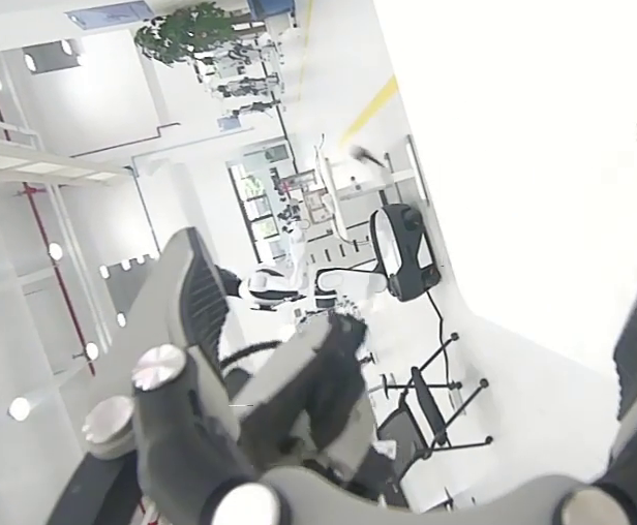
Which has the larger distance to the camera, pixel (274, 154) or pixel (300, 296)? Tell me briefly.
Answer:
Probably pixel (274, 154).
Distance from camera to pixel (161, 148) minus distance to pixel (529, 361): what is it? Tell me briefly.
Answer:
Pixel (161, 148) is farther by 4.86 m.
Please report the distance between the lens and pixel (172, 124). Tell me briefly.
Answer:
About 6.97 m.
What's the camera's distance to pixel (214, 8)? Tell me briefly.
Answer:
Close to 5.16 m.
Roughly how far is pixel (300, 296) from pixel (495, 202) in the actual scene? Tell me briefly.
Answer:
approx 2.69 m
